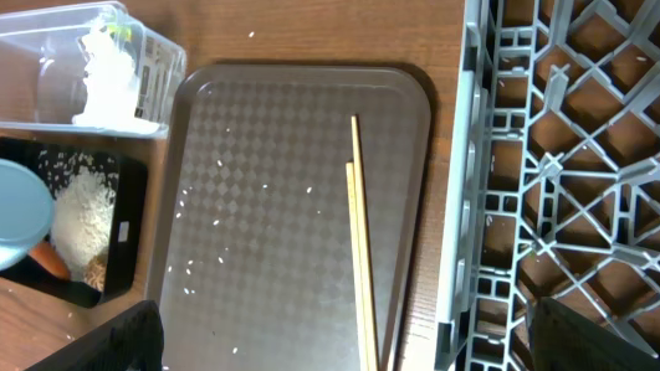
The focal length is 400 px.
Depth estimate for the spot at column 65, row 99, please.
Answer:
Approximately 23.2 inches.
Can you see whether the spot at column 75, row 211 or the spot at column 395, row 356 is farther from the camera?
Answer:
The spot at column 75, row 211.
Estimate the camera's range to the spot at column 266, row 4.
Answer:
Approximately 17.8 inches.
